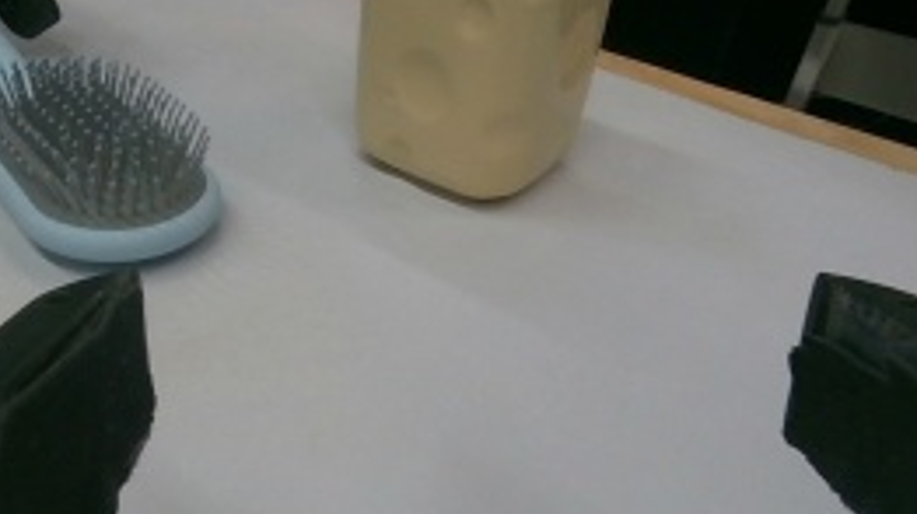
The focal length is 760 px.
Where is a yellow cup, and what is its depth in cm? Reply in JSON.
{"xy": [491, 29], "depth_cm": 27.5}
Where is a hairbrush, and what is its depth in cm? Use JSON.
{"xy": [92, 145], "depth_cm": 26.5}
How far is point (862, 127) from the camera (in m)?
1.70
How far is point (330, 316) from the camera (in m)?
0.25
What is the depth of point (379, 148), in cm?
32.9
